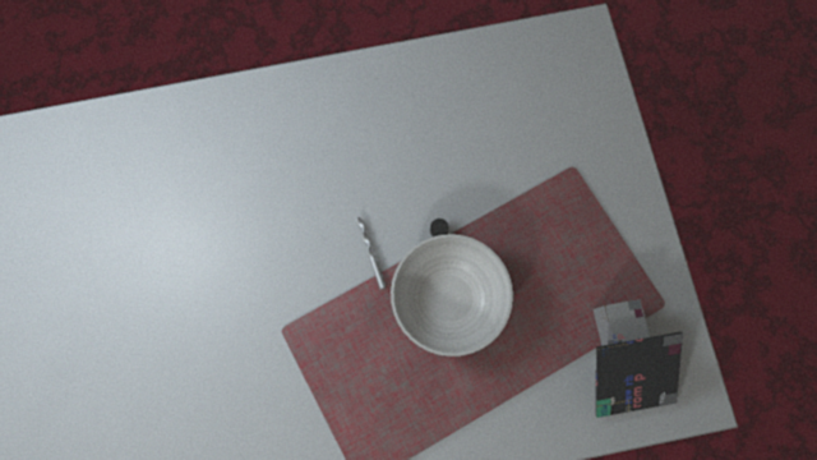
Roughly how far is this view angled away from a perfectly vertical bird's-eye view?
13°
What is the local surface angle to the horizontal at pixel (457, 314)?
1°
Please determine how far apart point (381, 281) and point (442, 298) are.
0.078 meters
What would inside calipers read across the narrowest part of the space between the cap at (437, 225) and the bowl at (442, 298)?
0.016 meters
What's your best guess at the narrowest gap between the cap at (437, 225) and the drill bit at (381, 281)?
0.075 meters
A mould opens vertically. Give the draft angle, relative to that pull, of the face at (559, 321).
90°
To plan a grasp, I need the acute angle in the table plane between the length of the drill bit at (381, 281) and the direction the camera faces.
16°
